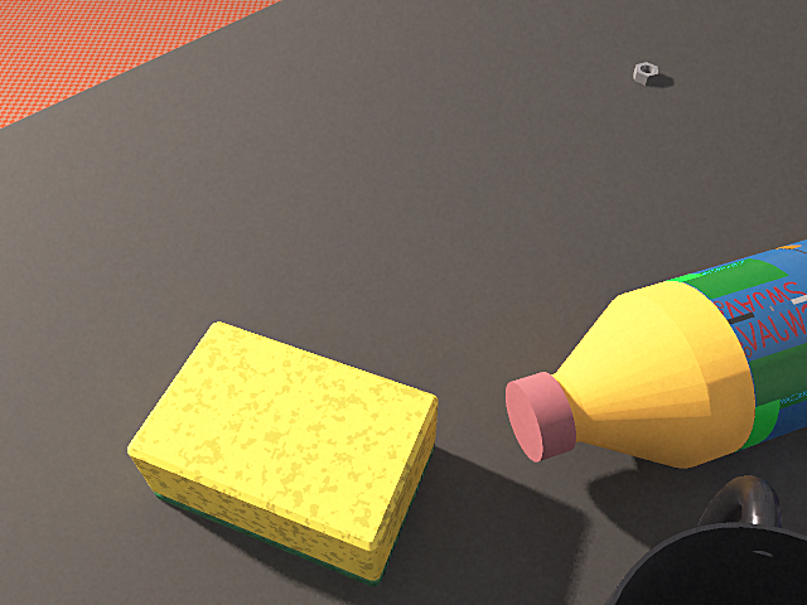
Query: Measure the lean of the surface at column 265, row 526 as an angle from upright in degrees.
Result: 0
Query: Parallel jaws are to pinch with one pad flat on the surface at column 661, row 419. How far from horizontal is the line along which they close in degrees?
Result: 29
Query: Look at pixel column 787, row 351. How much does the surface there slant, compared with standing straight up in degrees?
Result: 59
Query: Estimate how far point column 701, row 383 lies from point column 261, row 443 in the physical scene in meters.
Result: 0.150
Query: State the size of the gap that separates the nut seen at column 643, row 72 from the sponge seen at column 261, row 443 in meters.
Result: 0.276
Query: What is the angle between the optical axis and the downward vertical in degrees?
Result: 38
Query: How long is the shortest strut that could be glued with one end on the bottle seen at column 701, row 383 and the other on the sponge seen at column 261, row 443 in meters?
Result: 0.027
